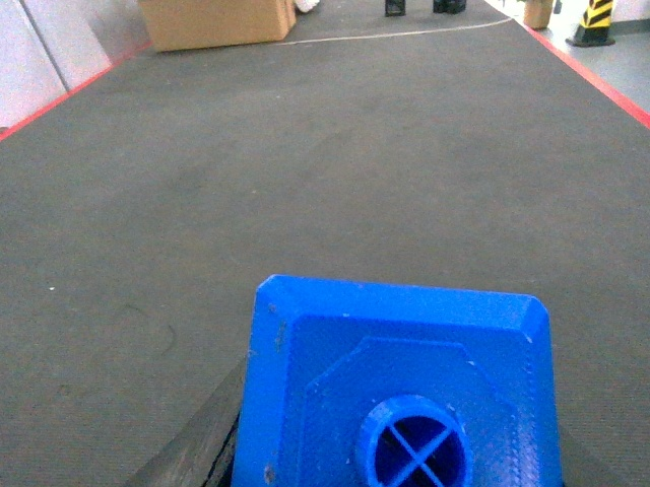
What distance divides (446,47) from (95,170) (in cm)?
92.7

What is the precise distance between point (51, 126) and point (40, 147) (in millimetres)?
129

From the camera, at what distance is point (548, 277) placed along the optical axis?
0.42m

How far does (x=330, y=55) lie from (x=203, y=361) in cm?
104.0

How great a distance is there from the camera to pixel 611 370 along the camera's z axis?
33.1 cm

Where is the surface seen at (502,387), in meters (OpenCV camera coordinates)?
(0.026, 0.021, 0.063)

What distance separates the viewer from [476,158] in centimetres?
63.0

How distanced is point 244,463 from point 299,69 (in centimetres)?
115.9

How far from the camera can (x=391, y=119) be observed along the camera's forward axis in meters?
0.78

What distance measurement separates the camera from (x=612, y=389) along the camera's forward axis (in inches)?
12.56

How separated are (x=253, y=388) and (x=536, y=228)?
0.49 metres

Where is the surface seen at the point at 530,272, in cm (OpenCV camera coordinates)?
(20.6, 2.0, 42.7)

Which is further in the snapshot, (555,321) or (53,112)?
(53,112)

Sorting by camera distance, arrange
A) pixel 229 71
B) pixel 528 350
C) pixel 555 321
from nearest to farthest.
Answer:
pixel 528 350
pixel 555 321
pixel 229 71

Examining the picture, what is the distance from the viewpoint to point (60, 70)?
3.778 feet

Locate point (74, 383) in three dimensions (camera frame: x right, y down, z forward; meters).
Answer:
(-0.242, 0.122, 0.379)

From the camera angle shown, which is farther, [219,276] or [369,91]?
[369,91]

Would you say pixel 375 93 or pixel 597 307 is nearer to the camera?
pixel 597 307

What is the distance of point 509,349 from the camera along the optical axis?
6.3cm

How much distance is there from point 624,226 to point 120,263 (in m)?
0.61

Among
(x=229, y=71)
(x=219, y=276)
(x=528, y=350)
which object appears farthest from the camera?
(x=229, y=71)

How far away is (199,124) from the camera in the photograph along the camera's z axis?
85.7 cm

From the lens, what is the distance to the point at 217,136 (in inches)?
31.41
